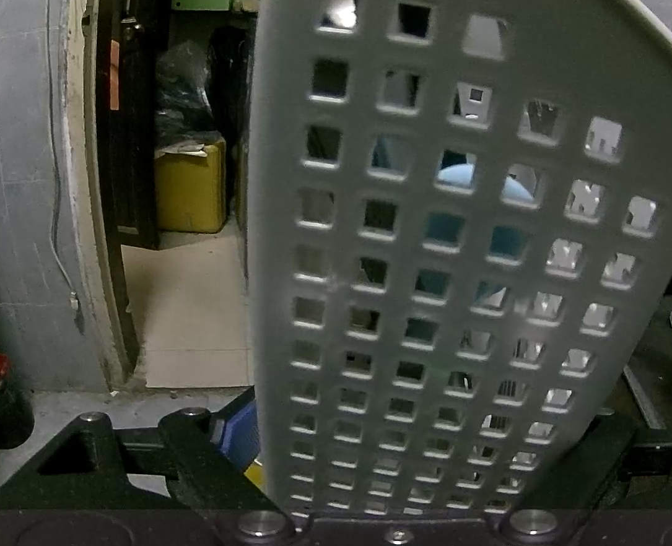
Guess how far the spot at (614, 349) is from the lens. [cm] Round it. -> 7
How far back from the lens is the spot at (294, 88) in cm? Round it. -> 6
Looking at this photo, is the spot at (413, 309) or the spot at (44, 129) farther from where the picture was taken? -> spot at (44, 129)
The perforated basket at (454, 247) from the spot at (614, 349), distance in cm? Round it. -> 4
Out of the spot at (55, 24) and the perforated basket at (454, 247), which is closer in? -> perforated basket at (454, 247)
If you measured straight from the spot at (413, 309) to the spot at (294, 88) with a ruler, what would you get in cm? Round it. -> 4
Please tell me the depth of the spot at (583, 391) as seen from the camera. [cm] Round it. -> 8
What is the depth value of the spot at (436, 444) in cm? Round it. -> 9
